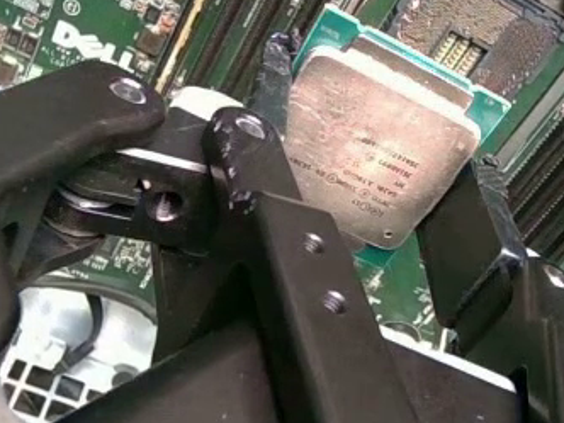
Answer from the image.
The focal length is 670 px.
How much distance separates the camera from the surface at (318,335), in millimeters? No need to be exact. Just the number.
75
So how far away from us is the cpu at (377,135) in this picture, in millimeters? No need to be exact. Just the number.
143
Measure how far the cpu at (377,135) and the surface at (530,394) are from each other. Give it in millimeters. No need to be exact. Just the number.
67
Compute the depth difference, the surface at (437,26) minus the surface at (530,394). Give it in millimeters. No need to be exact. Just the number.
106
